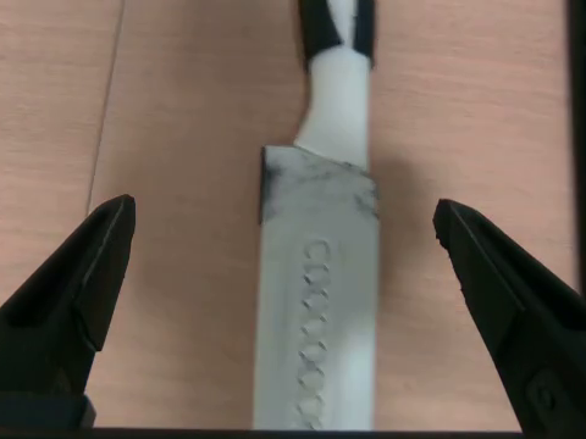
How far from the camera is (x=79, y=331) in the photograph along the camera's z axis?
0.081 meters

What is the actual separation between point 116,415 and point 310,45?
0.157 metres

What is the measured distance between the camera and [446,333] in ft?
0.492

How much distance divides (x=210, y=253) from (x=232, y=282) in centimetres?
1.4

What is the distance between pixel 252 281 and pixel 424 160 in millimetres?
83

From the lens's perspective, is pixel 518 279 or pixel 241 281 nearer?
pixel 518 279

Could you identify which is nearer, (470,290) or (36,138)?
(470,290)

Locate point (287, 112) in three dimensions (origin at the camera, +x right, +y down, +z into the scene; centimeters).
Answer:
(-0.3, -4.3, 16.1)

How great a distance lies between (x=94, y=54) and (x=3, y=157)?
5.7cm

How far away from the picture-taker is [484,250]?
0.105m

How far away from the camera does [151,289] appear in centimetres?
14.4

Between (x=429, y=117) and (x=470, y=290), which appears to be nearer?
(x=470, y=290)

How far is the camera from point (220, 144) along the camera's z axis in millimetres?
156

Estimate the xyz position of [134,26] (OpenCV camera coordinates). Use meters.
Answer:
(-0.068, -0.083, 0.164)

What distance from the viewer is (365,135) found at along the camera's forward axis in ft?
0.514

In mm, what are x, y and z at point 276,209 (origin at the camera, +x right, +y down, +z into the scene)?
(-6, -4, 139)

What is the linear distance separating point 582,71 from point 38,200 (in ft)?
0.753

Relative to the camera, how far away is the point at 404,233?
156 millimetres

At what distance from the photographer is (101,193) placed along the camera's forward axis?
0.487 feet

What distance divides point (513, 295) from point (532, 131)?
10.6 cm

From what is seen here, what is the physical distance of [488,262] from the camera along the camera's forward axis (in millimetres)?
101
